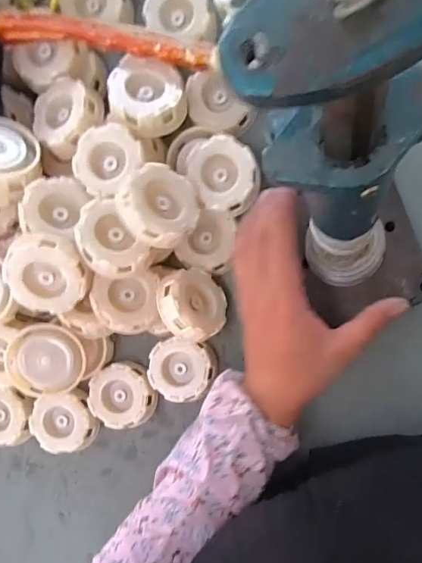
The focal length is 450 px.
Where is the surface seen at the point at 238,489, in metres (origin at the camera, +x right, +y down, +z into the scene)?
(0.020, 0.161, 0.323)

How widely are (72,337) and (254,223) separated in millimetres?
198

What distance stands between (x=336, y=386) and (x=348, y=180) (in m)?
0.243

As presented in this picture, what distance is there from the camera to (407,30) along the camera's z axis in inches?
4.63

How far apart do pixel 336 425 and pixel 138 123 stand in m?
0.306

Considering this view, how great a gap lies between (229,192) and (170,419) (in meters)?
0.214

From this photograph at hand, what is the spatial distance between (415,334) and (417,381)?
4.3cm

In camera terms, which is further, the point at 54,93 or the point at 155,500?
the point at 54,93

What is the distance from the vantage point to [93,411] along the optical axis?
0.428 metres

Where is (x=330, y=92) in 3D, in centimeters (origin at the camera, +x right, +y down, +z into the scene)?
(3.1, -4.6, 12.2)

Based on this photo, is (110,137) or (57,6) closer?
(110,137)

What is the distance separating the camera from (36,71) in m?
0.465

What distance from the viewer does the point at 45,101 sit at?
1.508 ft

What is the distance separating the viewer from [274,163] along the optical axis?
19.7 cm

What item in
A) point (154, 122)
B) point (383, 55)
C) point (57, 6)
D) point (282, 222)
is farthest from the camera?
point (57, 6)

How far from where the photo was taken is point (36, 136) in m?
0.446

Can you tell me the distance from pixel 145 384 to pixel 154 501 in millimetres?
113

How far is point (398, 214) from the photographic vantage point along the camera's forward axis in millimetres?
367

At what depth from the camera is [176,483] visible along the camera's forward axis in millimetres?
343

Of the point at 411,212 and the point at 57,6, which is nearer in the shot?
the point at 411,212

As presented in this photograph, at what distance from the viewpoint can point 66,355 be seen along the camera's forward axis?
41.3cm

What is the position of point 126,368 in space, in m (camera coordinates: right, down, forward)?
(-0.078, 0.086, 0.430)

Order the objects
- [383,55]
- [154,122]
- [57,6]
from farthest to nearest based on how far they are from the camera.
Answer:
[57,6]
[154,122]
[383,55]
